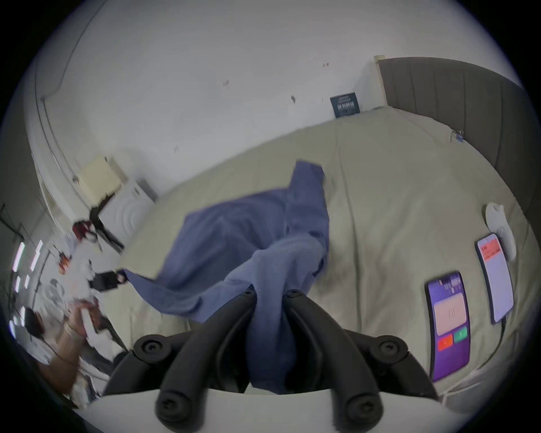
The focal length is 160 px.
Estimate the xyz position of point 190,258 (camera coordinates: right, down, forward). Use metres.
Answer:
(-0.237, 0.124, 0.428)

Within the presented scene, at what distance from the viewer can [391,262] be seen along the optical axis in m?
0.21

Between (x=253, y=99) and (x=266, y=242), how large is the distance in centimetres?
94.8

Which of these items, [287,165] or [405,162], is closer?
[405,162]

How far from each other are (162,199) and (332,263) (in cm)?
144.0

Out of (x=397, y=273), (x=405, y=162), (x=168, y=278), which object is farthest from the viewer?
(x=168, y=278)

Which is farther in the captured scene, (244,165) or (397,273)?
(244,165)

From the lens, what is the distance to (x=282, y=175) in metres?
0.54

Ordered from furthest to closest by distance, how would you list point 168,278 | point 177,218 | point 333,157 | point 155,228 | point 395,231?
point 155,228, point 177,218, point 333,157, point 168,278, point 395,231

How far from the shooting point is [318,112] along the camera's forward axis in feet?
2.81

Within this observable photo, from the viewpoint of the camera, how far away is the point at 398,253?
0.21 m

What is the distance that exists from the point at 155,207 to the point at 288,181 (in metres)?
1.23

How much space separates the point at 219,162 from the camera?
119.4 centimetres

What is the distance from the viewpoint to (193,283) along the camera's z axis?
365 millimetres

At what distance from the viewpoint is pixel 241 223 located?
0.42m

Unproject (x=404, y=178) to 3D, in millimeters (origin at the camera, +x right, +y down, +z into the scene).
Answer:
(320, -91, 288)

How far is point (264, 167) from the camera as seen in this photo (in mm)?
648

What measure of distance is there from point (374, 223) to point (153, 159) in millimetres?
1686

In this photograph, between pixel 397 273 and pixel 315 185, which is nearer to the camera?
pixel 397 273

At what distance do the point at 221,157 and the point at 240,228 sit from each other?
94.3 centimetres

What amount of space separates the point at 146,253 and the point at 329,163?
89.1cm

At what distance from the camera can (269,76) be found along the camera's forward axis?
0.73 metres

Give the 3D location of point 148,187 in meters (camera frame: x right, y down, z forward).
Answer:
(-1.367, -0.331, 1.427)
